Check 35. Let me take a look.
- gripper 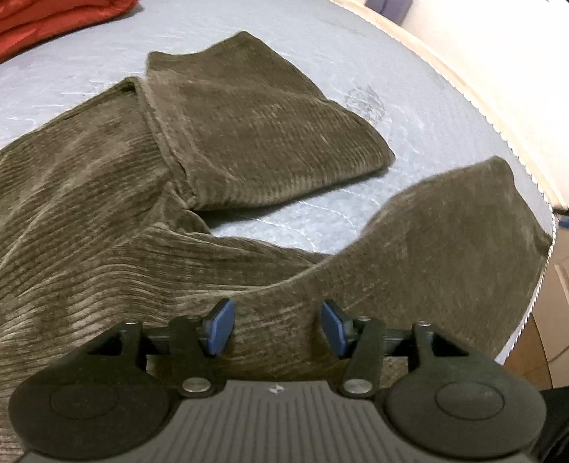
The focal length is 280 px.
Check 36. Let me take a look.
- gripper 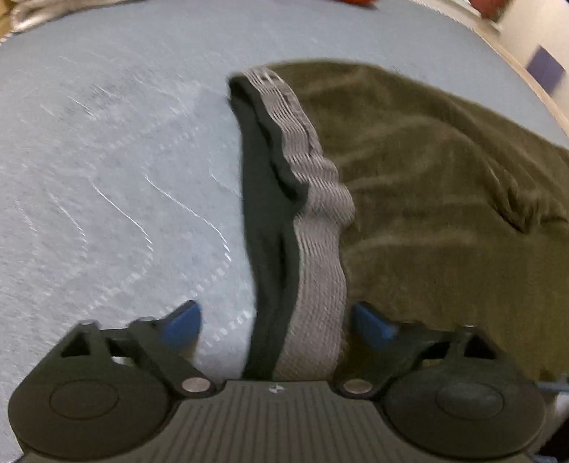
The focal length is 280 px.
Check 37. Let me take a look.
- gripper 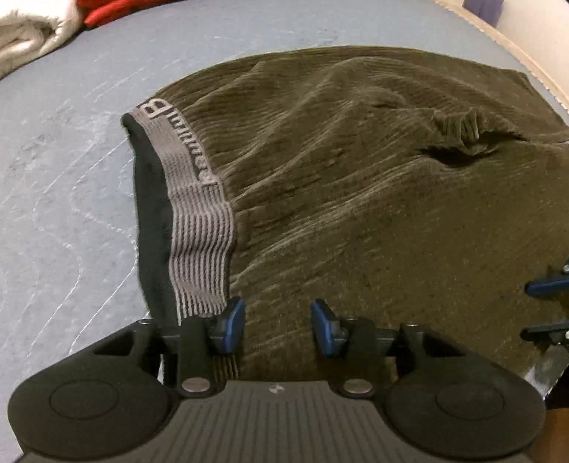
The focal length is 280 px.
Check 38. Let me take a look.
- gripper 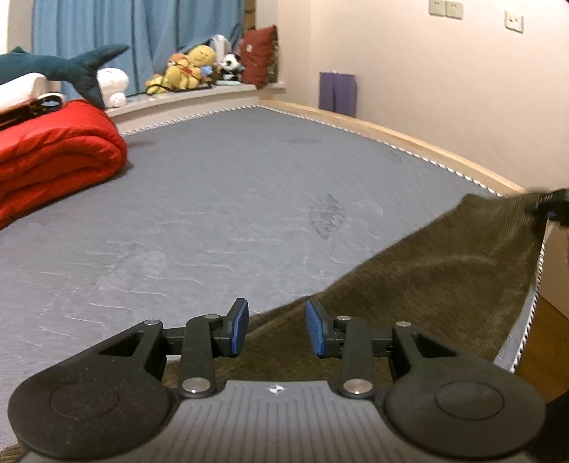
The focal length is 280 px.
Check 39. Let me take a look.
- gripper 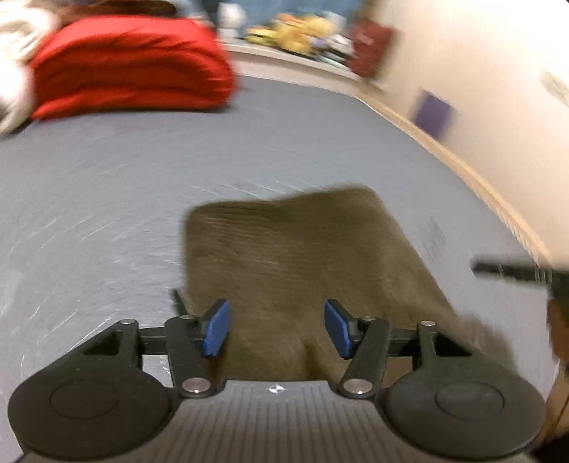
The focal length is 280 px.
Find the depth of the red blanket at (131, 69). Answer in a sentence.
The camera is 53.0 cm from the red blanket at (131, 69).

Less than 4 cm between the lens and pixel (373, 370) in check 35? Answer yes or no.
No

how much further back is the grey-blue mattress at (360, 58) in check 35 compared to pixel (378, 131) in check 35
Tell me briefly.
by 16.7 cm

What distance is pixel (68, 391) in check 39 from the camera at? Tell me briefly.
Maybe 4.4 cm.

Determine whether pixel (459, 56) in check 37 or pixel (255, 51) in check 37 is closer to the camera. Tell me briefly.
Going with pixel (255, 51) in check 37.

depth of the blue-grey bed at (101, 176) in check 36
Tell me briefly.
Looks like 19.2 cm.

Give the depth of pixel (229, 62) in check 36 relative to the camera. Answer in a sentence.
It's about 29.6 cm away.

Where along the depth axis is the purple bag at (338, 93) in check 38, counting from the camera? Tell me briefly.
Somewhere near 138.8 cm.

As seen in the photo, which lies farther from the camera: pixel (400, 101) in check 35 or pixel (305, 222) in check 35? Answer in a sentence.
The farther one is pixel (400, 101) in check 35.

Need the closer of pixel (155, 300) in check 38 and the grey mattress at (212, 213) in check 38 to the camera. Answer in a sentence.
Pixel (155, 300) in check 38 is closest.

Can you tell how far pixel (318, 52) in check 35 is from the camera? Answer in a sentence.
The depth is 49.4 cm.

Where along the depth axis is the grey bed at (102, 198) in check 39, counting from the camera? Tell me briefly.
Somewhere near 34.1 cm.

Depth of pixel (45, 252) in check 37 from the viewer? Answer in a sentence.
The camera is 17.5 cm from pixel (45, 252) in check 37.

